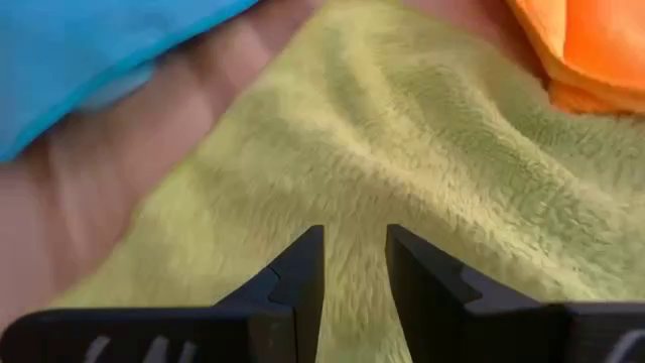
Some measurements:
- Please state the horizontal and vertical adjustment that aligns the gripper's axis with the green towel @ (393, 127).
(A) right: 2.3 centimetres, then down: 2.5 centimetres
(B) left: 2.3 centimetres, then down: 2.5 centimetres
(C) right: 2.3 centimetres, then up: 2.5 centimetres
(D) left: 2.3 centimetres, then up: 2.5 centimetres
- (C) right: 2.3 centimetres, then up: 2.5 centimetres
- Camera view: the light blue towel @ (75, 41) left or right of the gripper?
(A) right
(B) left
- (B) left
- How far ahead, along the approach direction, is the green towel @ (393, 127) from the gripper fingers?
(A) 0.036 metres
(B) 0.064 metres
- (B) 0.064 metres
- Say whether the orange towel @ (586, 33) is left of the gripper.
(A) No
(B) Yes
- (A) No
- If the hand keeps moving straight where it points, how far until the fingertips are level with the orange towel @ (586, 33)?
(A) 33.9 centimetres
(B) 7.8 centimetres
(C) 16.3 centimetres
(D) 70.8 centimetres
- (B) 7.8 centimetres
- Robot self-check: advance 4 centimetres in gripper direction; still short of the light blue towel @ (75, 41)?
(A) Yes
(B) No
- (A) Yes
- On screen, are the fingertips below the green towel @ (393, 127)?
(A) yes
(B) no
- (A) yes
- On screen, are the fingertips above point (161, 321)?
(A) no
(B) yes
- (B) yes
